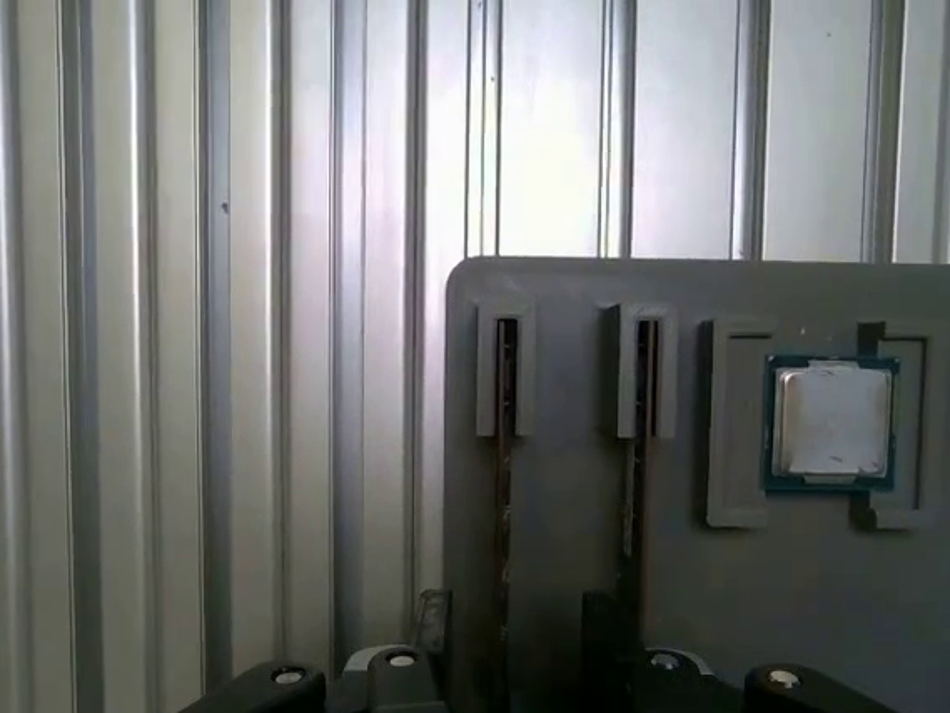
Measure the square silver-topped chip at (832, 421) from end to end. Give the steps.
True span: about 3.3 cm
Opposite edges: (830, 482), (835, 360)
Span in pixels = sqrt((835 - 830)^2 + (482 - 360)^2) = 122 px
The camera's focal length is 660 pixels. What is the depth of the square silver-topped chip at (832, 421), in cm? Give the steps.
Depth = focal length * true span / span in pixels = 660 * 3.3 / 122 = 17.9 cm
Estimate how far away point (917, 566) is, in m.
0.191
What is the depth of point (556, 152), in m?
0.189
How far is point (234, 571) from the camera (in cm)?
19.6
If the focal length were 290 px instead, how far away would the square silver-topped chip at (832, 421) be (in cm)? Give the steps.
Depth = focal length * true span / span in pixels = 290 * 3.3 / 122 = 7.8 cm
